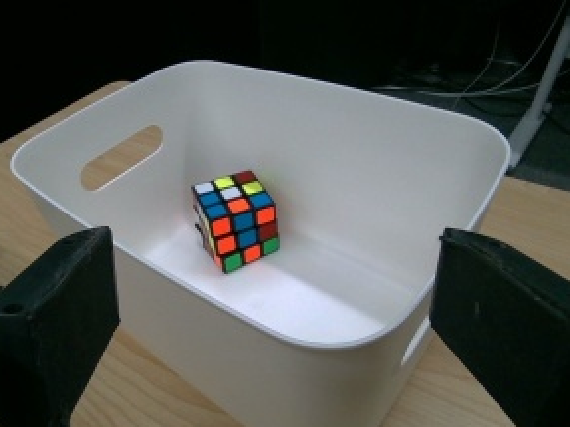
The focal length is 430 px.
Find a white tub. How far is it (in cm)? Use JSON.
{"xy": [455, 128], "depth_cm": 25.3}
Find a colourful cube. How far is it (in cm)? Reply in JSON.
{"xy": [237, 219], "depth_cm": 34.2}
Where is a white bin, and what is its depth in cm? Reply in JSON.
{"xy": [374, 128], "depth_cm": 29.1}
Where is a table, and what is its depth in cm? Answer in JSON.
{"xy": [553, 213], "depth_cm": 38.6}
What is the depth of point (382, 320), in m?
0.323
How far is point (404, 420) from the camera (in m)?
0.271
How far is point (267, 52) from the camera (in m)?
1.389
